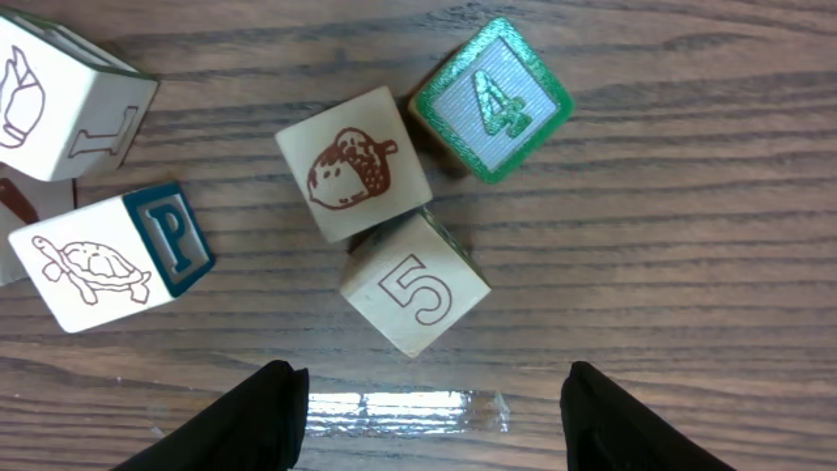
[request] If the robot visits the brown drawing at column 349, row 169 first and then the turtle cube at column 114, row 257, which way does it travel between them, left or right? Answer in JSON.
[reply] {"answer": "left"}
[request] If a divider is placed between the brown drawing and the turtle cube at column 114, row 257, on which side of it in the image does the turtle cube at column 114, row 257 end up, right or left? Answer in JSON.
[reply] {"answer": "left"}
[request] Suppose you tipped the photo onto its side so its top edge faced right. Which of the turtle cube at column 114, row 257 or the brown drawing would sit nearer the left edge? Answer in JSON.
[reply] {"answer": "the turtle cube"}
